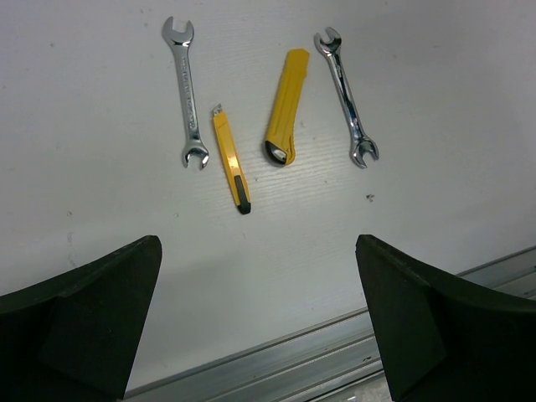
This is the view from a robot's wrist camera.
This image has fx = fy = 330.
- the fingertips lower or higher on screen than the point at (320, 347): Higher.
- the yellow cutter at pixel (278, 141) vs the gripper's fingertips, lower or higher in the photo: Higher.
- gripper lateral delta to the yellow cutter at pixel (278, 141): Right 1.4 cm.
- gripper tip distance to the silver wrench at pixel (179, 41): 25.0 cm.
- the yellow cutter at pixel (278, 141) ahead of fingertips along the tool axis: 16.9 cm.
